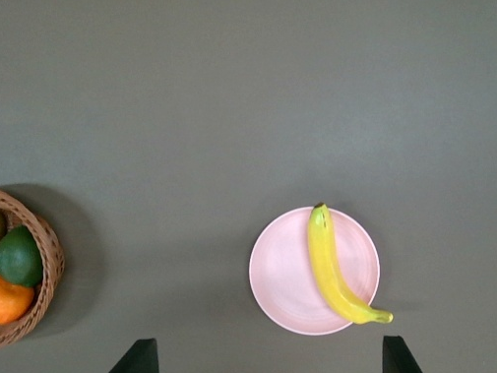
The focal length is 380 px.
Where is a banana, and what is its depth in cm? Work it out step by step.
Pixel: (336, 291)
Edge pixels: (308, 224), (367, 322)
Size in pixels = √((367 − 308)² + (322 − 224)²) = 114 px
True size ≈ 17.2 cm
Depth = focal length × true size / size in pixels = 380 × 17.2 / 114 = 57.3 cm
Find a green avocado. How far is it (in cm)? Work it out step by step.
Pixel: (19, 258)
Edge pixels: (5, 235), (31, 287)
Size in pixels = √((31 − 5)² + (287 − 235)²) = 58 px
True size ≈ 8.3 cm
Depth = focal length × true size / size in pixels = 380 × 8.3 / 58 = 54.4 cm
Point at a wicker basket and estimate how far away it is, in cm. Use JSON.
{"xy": [44, 291], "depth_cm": 54.4}
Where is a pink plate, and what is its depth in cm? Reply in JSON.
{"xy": [285, 291], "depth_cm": 59.5}
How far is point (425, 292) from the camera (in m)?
0.596
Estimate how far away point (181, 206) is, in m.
0.598
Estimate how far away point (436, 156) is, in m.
0.580
